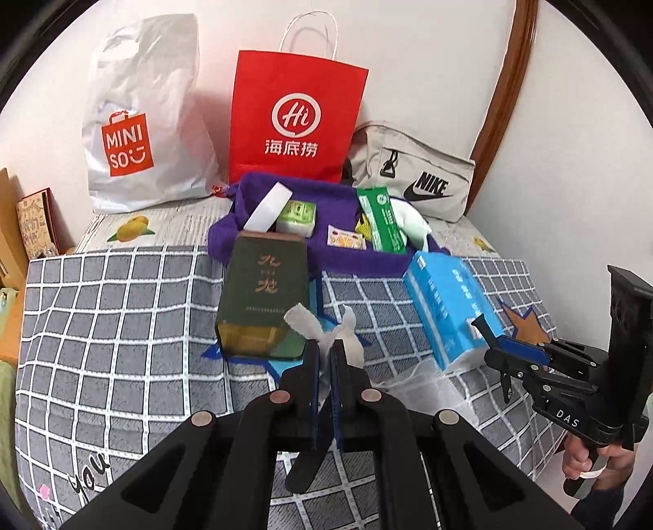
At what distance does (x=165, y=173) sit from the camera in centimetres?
30.4

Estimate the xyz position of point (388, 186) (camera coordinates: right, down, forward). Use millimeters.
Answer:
(138, -201, 484)

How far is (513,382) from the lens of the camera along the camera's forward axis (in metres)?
0.247

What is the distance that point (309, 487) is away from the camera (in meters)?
0.153

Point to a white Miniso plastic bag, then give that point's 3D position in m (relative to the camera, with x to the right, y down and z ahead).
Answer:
[143,122], at (-0.246, -0.220, 0.224)

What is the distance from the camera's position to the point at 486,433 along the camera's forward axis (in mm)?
205

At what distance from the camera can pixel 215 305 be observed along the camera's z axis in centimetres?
25.5

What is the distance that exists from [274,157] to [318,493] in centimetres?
49.2

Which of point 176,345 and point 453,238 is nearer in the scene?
point 176,345

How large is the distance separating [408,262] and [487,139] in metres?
0.629

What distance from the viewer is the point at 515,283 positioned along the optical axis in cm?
43.8

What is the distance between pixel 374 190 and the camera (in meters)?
0.390

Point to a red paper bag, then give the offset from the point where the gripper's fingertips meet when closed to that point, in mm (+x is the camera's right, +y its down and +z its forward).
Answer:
[296,122], offset (-46, -317, 244)

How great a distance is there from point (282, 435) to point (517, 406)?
1.083 feet

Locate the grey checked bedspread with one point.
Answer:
[102, 326]

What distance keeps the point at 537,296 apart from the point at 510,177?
1.253ft

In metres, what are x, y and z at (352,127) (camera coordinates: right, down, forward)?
(0.056, -0.292, 0.402)

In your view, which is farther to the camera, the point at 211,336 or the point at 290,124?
the point at 290,124

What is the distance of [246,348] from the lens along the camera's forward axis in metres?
0.215

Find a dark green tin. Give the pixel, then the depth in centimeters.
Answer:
[263, 296], 20.6 centimeters
